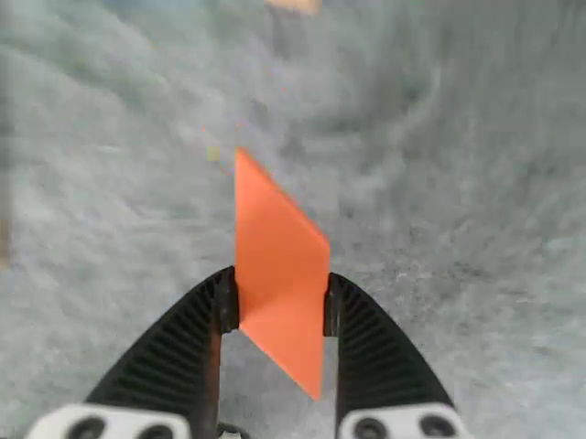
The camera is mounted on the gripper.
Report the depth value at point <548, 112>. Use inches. 6.2 inches.
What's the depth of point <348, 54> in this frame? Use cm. 15.2 centimetres.
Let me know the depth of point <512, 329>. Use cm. 20.5 centimetres.
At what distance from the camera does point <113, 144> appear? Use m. 0.170 metres.
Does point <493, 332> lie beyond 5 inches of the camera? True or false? True.
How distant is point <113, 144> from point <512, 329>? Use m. 0.203 metres.
